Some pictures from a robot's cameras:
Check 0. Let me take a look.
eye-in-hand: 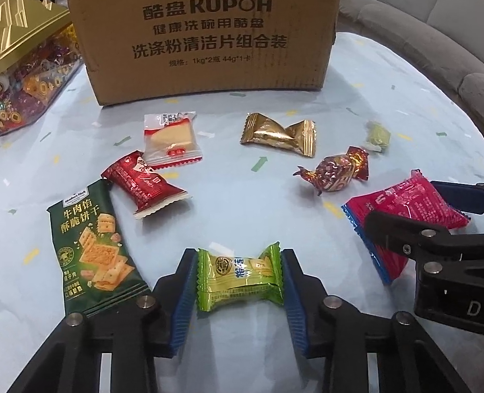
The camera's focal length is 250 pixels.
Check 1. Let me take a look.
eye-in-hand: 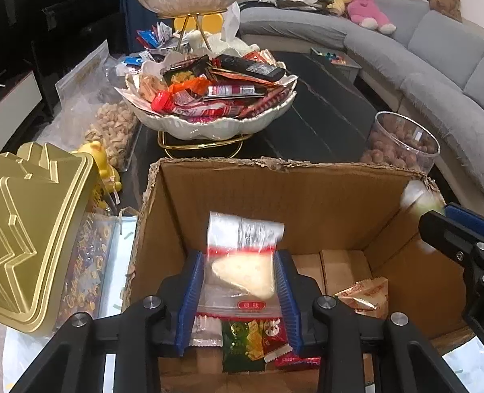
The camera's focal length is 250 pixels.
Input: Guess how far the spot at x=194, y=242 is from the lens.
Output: 25.5 centimetres
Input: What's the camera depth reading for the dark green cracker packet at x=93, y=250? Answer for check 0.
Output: 11.8 centimetres
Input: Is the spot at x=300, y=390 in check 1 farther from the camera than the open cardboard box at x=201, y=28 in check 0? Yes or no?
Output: no
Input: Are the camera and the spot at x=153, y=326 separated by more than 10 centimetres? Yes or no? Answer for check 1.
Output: no
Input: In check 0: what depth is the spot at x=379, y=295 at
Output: 11.3 centimetres
